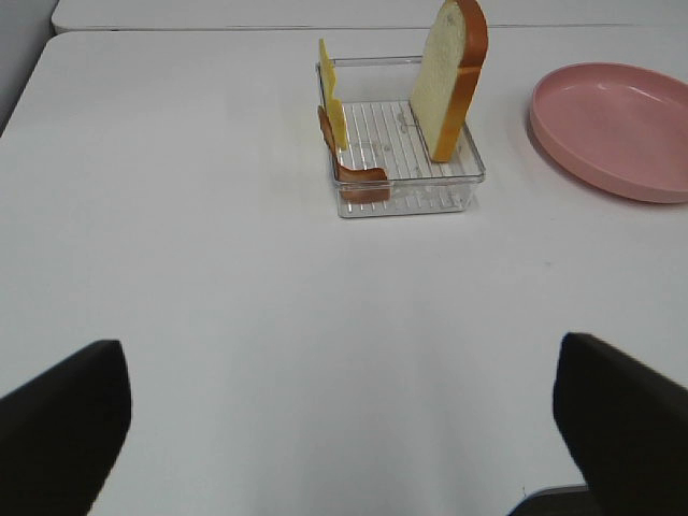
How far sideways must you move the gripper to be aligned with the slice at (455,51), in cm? Right 10.5cm
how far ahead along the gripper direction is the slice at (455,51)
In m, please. About 0.391m
